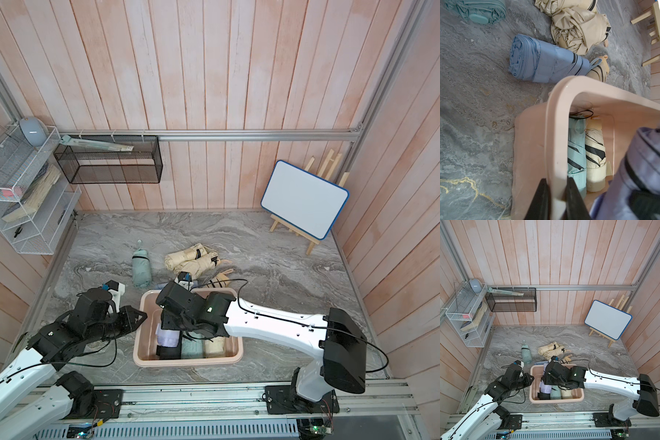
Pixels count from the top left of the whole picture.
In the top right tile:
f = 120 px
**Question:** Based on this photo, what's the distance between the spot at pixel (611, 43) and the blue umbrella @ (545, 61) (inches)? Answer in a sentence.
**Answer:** As the crow flies, the spot at pixel (611, 43) to the blue umbrella @ (545, 61) is 12.3 inches.

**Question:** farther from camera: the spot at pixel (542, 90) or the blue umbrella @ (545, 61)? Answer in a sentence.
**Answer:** Of the two, the spot at pixel (542, 90) and the blue umbrella @ (545, 61), the farther is the spot at pixel (542, 90).

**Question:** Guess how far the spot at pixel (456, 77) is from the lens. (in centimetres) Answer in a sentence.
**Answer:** The camera sees the spot at pixel (456, 77) at a depth of 16.7 centimetres.

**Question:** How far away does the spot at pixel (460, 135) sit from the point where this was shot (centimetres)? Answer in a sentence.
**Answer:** The range from the camera to the spot at pixel (460, 135) is 16.7 centimetres.

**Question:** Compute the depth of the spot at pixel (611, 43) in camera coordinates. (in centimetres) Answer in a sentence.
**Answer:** In this image, the depth of the spot at pixel (611, 43) is roughly 38.9 centimetres.

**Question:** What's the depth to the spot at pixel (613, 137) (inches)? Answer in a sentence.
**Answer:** The distance between the lens and the spot at pixel (613, 137) is 10.3 inches.

